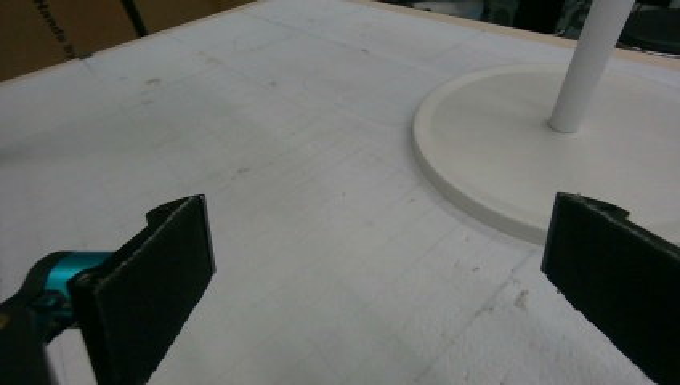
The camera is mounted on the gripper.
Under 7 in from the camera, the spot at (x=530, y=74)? No
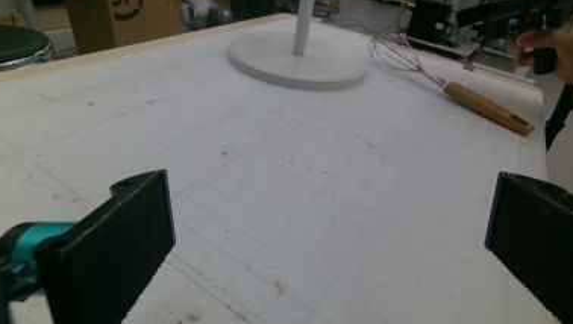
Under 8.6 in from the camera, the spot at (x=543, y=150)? No
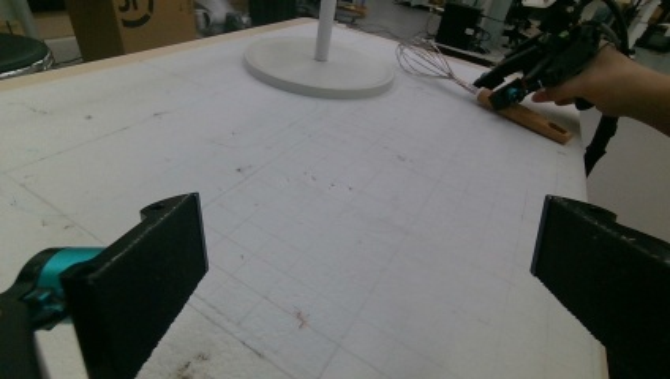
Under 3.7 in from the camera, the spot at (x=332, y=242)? No
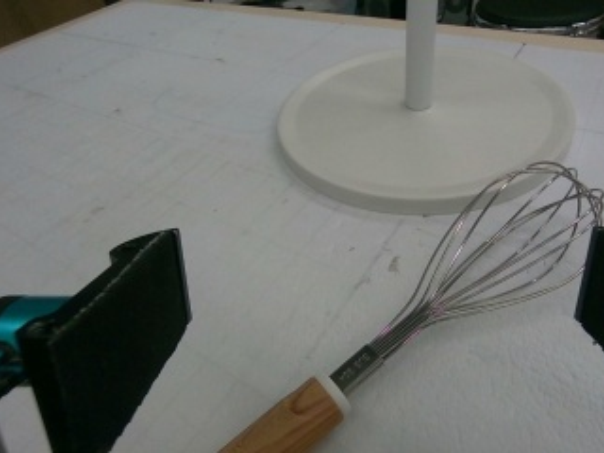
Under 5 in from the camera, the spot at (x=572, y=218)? No
